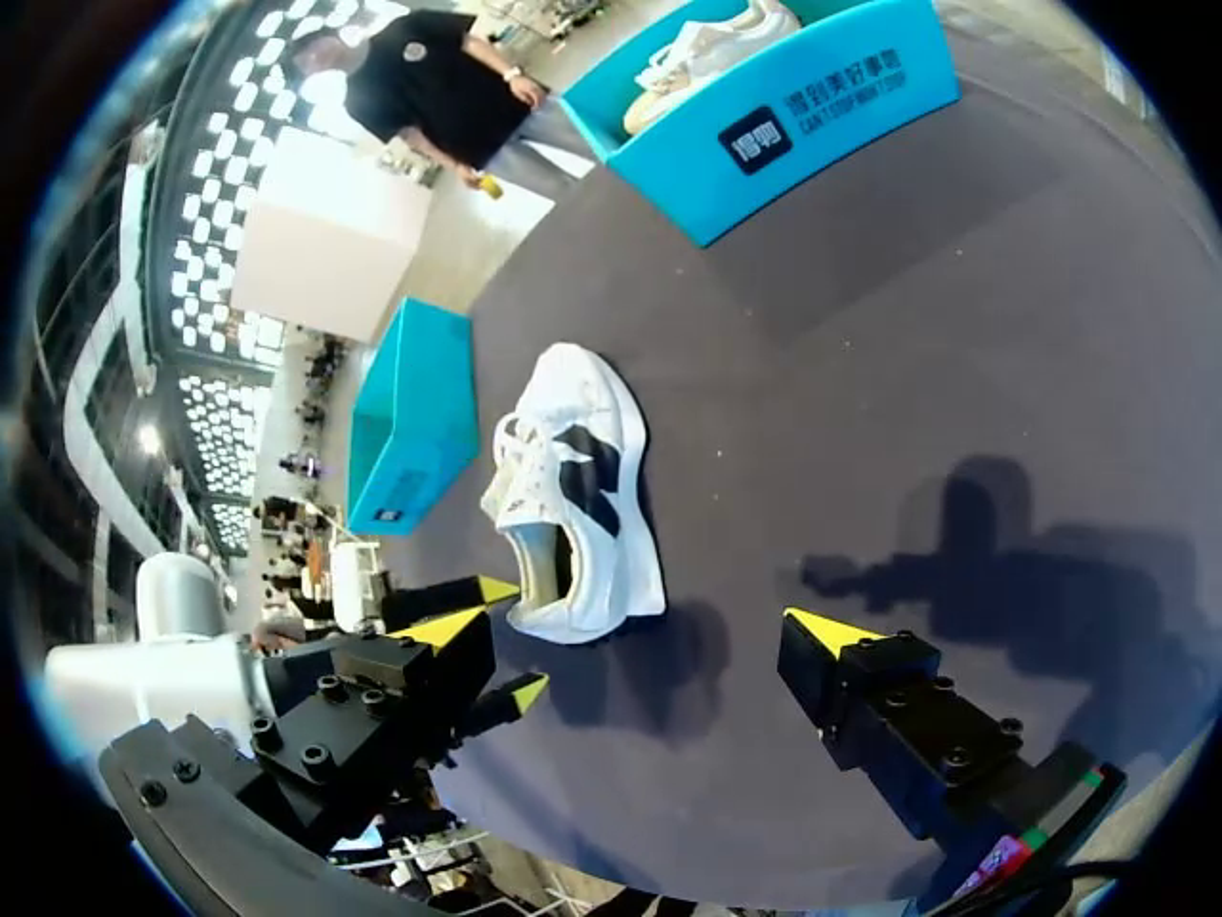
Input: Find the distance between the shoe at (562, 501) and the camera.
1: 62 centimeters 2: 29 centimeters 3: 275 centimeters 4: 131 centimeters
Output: 2: 29 centimeters
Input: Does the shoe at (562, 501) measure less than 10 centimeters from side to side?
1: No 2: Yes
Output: 1: No
